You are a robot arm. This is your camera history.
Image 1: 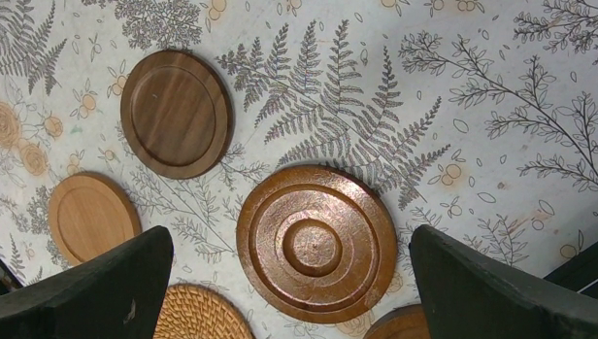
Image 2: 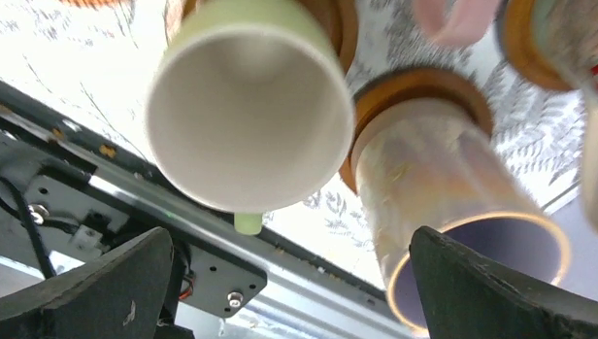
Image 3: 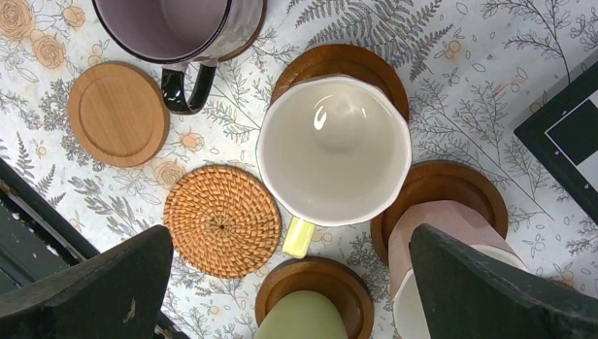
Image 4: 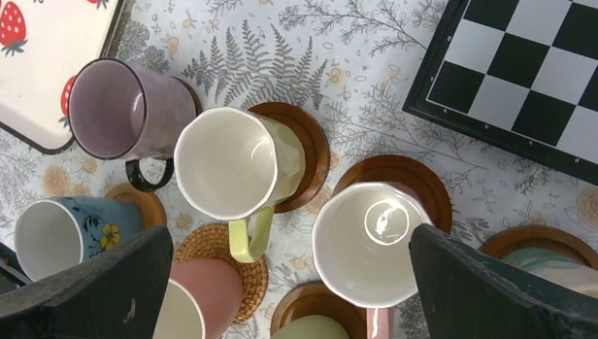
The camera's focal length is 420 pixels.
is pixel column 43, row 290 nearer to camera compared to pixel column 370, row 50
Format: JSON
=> {"result": true}
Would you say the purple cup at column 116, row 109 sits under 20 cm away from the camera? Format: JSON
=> {"result": false}
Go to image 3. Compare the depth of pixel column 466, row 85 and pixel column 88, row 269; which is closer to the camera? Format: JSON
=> {"result": "pixel column 88, row 269"}
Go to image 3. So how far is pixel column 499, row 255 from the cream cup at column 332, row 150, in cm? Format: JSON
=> {"result_cm": 13.9}
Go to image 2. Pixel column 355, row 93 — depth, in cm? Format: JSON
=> {"result_cm": 27.9}
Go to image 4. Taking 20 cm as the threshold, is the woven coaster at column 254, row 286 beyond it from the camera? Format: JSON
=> {"result": true}
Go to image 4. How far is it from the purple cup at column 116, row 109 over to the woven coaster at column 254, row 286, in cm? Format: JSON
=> {"result_cm": 23.1}
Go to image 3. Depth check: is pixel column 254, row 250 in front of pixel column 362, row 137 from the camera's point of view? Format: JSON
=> {"result": false}
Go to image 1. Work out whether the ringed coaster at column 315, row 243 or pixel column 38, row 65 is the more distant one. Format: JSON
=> {"result": "pixel column 38, row 65"}
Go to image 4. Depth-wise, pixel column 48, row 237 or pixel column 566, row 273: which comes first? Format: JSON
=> {"result": "pixel column 566, row 273"}
